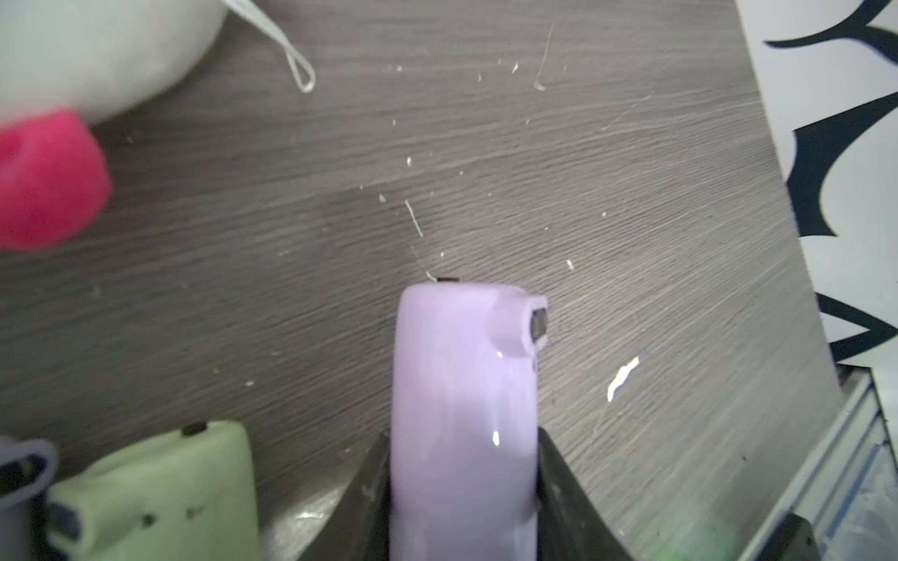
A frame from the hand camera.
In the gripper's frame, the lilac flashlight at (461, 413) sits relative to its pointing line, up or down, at 32 mm up.
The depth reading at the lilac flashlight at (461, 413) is 67 mm.
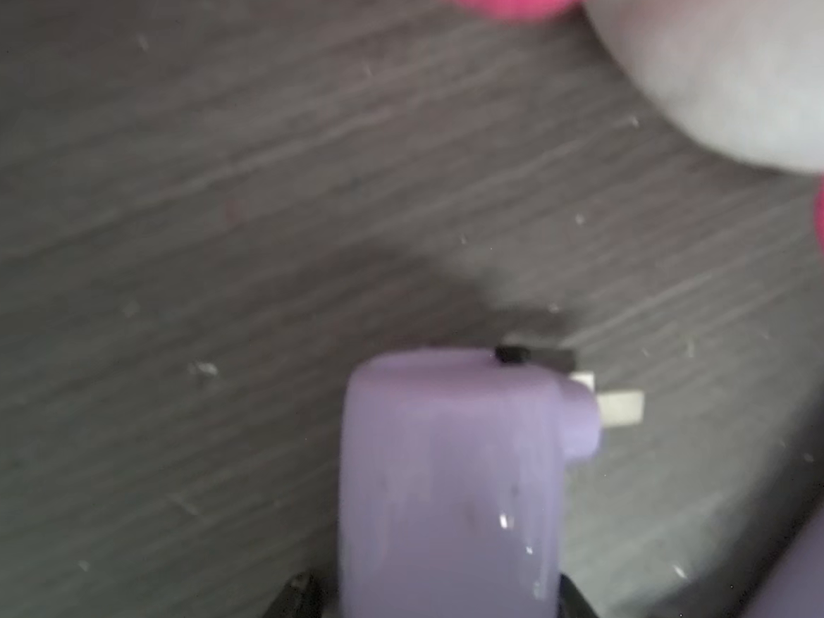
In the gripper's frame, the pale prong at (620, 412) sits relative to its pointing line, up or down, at 27 mm up.
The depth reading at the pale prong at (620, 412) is 104 mm.
